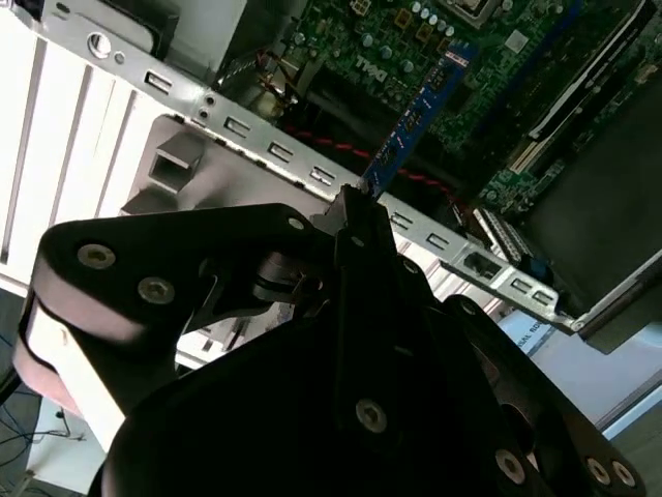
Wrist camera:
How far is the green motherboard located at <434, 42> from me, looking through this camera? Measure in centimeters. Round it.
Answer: 30 cm
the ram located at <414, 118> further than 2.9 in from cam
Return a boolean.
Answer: true
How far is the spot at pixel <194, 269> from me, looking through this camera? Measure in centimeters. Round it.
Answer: 8 cm
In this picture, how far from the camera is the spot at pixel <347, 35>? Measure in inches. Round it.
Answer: 12 in
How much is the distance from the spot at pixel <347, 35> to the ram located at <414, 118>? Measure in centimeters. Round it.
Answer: 18 cm
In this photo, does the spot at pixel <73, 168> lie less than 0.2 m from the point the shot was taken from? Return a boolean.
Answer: false
